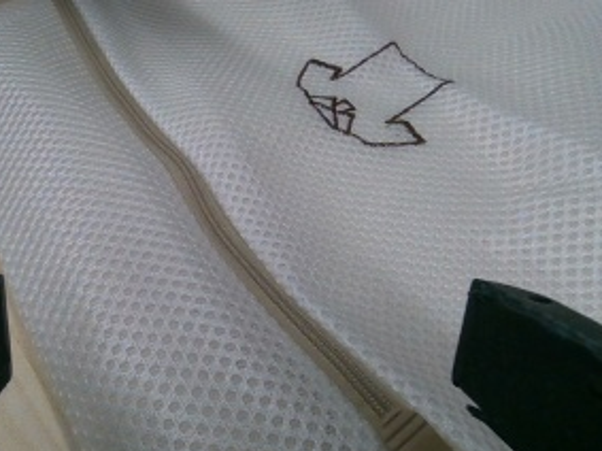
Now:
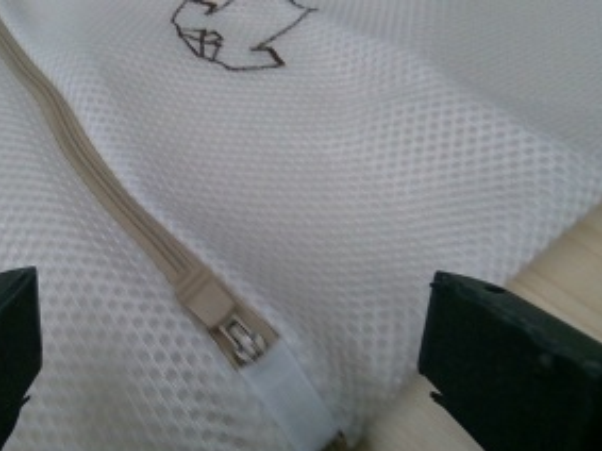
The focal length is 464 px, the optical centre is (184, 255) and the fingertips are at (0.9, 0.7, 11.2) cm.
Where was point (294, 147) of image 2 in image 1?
[452, 242]
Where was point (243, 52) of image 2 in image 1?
[378, 125]
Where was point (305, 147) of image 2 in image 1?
[464, 242]
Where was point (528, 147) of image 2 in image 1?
out of view
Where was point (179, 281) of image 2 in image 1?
[383, 424]
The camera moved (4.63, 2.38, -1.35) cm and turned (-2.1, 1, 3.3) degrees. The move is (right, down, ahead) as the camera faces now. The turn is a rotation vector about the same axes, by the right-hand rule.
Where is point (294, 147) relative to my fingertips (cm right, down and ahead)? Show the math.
Same point in image 1: (452, 242)
Lens distortion: small
With the camera's turn undone = (452, 242) rotated by (2.1, -1, -3.3) degrees = (440, 210)
Parallax in x = 440 - 294 = 146 px
Pixels from centre = 440 - 184 = 256 px
Depth = (focal length * move right - pixels from centre * move ahead) / parallax = (464 * 4.63 - 256 * (-1.35)) / 146 = (2148.32 - (-345.6)) / 146 = 2493.92 / 146 = 17.1 cm
Right of the camera = (x - centre x) * depth / focal length = (294 - 184) * 17.1 / 464 = 4.1 cm
Down from the camera = (y - centre y) * depth / focal length = (147 - 255) * 17.1 / 464 = -4.0 cm
From the fingertips = (right, down, depth) - fingertips = (4.1, -4.0, 17.1) - (0.9, 0.7, 11.2) = (3.2, -4.7, 5.9) cm
Between the fingers? no
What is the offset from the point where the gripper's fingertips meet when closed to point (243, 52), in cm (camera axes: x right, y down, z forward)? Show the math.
Same point in image 1: (378, 125)
Lens distortion: small
With the camera's turn undone = (378, 125) rotated by (2.1, -1, -3.3) degrees = (362, 97)
Parallax in x = 362 - 243 = 119 px
Pixels from centre = 362 - 184 = 178 px
Depth = (focal length * move right - pixels from centre * move ahead) / parallax = (464 * 4.63 - 178 * (-1.35)) / 119 = (2148.32 - (-240.3)) / 119 = 2388.62 / 119 = 20.1 cm
Right of the camera = (x - centre x) * depth / focal length = (243 - 184) * 20.1 / 464 = 2.6 cm
Down from the camera = (y - centre y) * depth / focal length = (52 - 255) * 20.1 / 464 = -8.8 cm
From the fingertips = (right, down, depth) - fingertips = (2.6, -8.8, 20.1) - (0.9, 0.7, 11.2) = (1.7, -9.5, 8.9) cm
Between the fingers? no
